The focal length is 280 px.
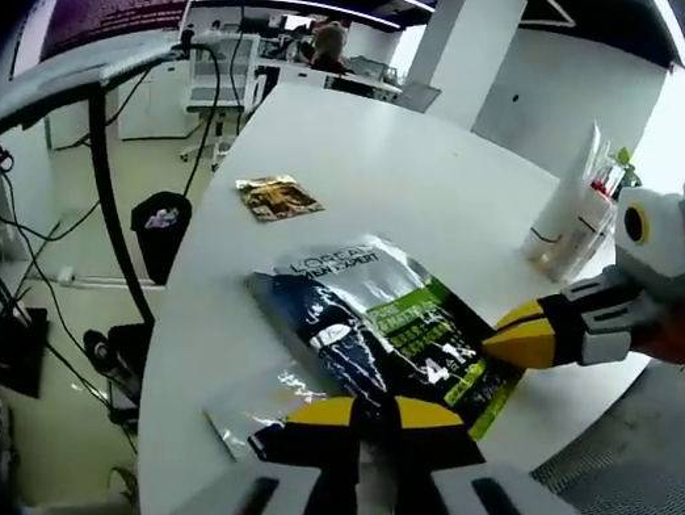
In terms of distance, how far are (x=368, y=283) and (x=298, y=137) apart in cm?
29.8

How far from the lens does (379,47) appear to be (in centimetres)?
402.5

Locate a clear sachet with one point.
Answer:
[261, 403]

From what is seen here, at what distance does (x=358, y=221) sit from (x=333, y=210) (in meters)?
0.024

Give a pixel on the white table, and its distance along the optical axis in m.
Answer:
(385, 156), 0.403 m

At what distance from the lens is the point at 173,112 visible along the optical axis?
1810 mm

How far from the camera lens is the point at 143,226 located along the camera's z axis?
817mm

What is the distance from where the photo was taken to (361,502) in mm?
83

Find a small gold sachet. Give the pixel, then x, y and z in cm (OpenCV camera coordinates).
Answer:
(278, 196), at (-5.8, -5.5, 24.0)

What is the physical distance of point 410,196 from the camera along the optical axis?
310mm

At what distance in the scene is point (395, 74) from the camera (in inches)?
134.68

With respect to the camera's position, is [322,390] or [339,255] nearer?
[322,390]

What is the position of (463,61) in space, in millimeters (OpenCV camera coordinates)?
(1207, -2144, 2210)

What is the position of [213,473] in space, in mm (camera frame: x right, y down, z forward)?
(-58, 87, 79)

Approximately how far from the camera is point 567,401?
134 millimetres

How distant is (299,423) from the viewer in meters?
0.081

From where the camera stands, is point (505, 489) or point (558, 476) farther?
point (558, 476)

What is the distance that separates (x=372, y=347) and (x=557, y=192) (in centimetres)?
26.5

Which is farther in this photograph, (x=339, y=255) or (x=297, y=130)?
(x=297, y=130)

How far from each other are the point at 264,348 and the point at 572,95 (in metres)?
3.594
